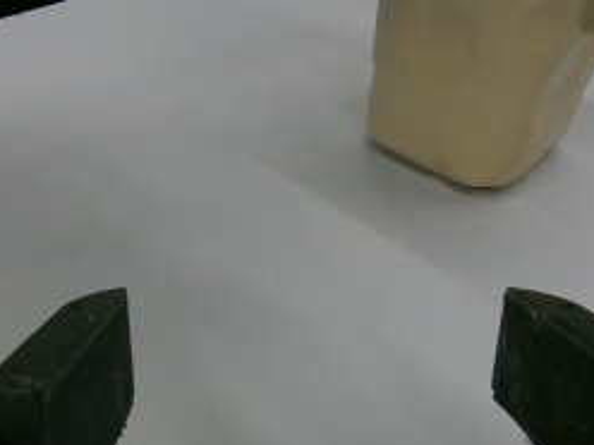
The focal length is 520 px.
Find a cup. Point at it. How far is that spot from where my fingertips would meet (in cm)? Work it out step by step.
Where the fingertips would meet: pixel (310, 316), depth ≈ 11.2 cm
Cup: pixel (480, 82), depth ≈ 20.3 cm
Ahead = object depth − fingertip depth = 20.3 − 11.2 = 9.1 cm
Right of the fingertips ≈ 7.4 cm
Down from the fingertips ≈ -8.6 cm
Total distance = √(ahead² + right² + down²) = √(9.1² + 7.4² + (-8.6)²) = 14.5 cm
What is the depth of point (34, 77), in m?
0.34
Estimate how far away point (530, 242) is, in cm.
22.0
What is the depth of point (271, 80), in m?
0.33
